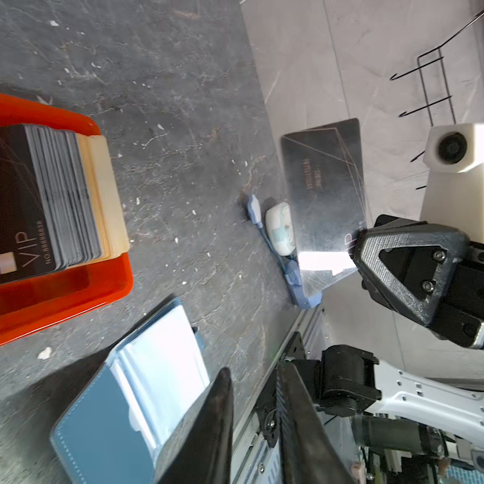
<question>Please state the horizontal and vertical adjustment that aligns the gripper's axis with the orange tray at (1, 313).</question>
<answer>Left 15.7 cm; down 3.1 cm</answer>
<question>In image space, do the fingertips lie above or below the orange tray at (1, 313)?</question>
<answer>Below</answer>
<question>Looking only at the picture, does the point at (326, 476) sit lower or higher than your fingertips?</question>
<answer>Lower</answer>
